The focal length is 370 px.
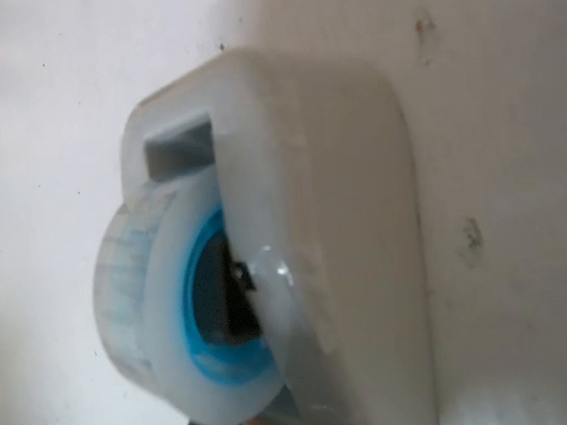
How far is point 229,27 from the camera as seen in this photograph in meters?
0.127

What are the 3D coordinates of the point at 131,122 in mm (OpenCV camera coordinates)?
(-37, -21, 84)

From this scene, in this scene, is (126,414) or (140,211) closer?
(140,211)

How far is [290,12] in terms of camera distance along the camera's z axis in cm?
11.4

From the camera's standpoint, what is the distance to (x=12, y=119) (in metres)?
0.247

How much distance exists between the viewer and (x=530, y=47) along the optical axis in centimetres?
8.7

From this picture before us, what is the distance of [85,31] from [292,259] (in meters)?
0.184

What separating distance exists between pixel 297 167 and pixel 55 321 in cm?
24.9

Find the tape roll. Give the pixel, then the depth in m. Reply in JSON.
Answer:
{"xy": [148, 293], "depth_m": 0.059}

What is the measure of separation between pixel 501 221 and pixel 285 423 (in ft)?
0.216

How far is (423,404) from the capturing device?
0.314 feet

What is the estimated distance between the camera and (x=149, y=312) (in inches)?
2.33

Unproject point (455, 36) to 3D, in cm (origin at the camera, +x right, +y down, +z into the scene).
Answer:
(3.8, -3.8, 9.4)

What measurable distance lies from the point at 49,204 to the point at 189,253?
21.0cm

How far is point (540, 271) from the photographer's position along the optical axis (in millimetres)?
90

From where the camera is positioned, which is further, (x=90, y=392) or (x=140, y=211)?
(x=90, y=392)

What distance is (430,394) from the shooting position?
3.90 inches
